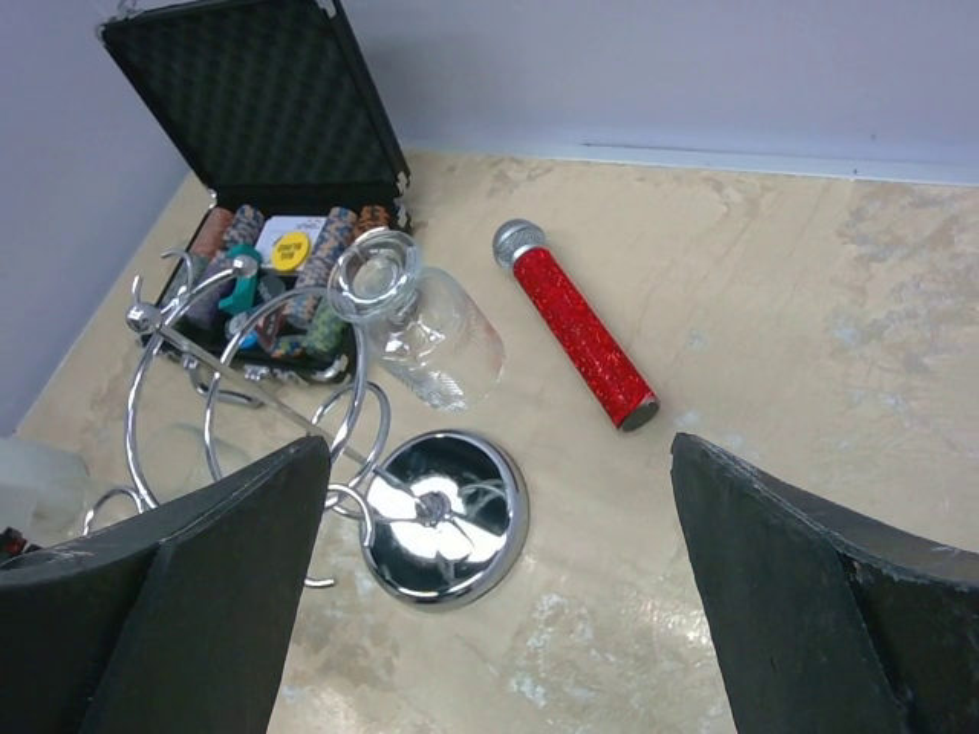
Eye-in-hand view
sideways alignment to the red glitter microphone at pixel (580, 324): 0.07 m right
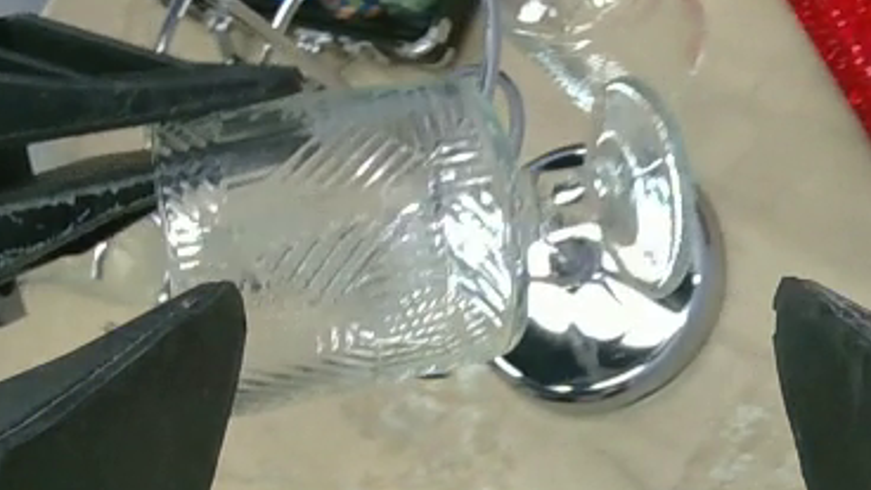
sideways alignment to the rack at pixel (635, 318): 0.06 m right
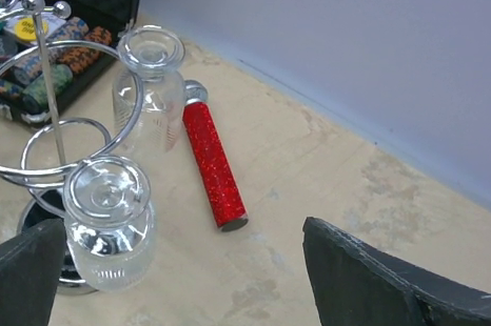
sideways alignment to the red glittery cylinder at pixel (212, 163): 0.03 m right
